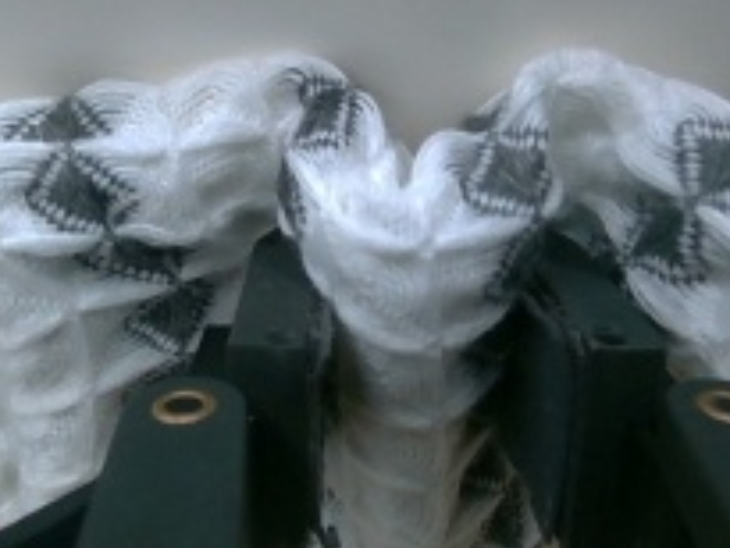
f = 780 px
**For this image, determine the depth of the patterned cloth seen at 425,233. Use centimeters. Digits only.**
7.4

**Straight-line distance, the patterned cloth seen at 425,233 to the point at 318,48? Use centimeters. Digits only.**
2.5

**Camera distance of the point at 308,371? Use centimeters. Digits only.**
7.0

